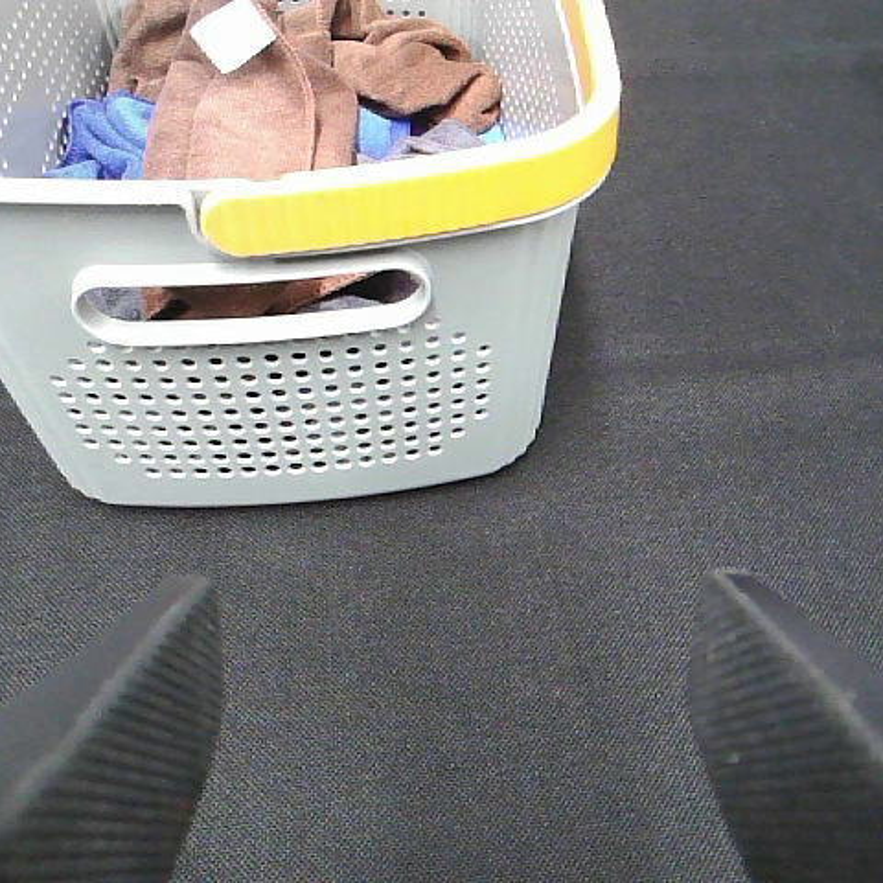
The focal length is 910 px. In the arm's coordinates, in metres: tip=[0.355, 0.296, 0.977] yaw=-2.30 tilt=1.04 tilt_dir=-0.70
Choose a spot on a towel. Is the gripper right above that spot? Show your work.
Towel: pixel (236, 120)
Going straight down, the gripper lands: below the picture
Offset right in the picture ≈ -0.110 m
Offset up in the picture ≈ 0.342 m
Picture right, in the arm's axes = (cos(yaw), sin(yaw)) = (cos(-2.30), sin(-2.30)) = (-0.666, -0.746)
Picture up, in the arm's axes = (-sin(yaw), cos(yaw)) = (0.746, -0.666)
Move = offset right * picture right + offset up * picture up = -0.110 * (-0.666, -0.746) + 0.342 * (0.746, -0.666) = (0.328, -0.146) m
Target = tip + move = (0.355, 0.296) + (0.328, -0.146) = (0.683, 0.150) m
Length of the move = sqrt(0.328^2 + (-0.146)^2) = 0.359 m
Lined up (within 0.02 m)? 0.359 >= 0.02, so no
